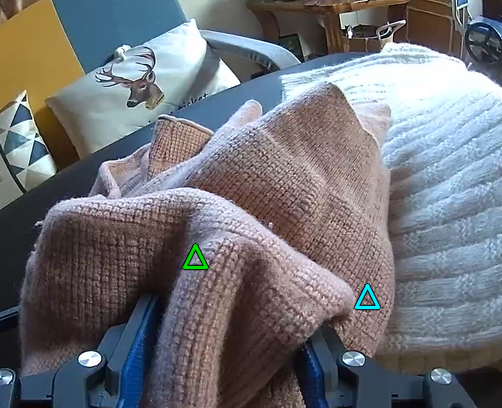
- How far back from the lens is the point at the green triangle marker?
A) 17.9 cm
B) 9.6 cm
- B)
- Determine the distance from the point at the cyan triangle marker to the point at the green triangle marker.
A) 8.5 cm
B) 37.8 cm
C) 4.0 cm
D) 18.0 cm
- A)
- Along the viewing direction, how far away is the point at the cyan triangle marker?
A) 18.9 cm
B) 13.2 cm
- B)
